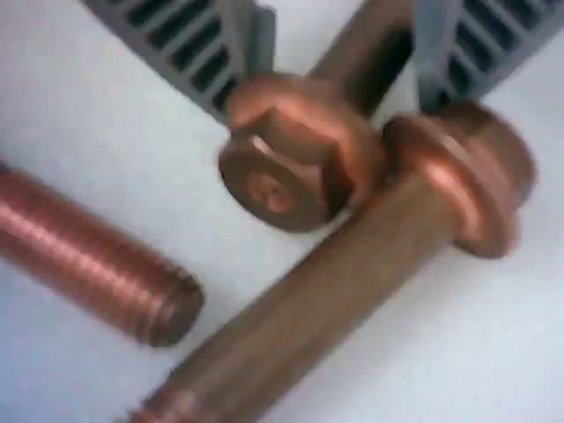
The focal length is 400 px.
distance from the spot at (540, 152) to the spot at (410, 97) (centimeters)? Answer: 4.9 centimeters
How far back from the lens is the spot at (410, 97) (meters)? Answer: 0.127 meters
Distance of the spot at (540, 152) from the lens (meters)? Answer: 0.134 meters
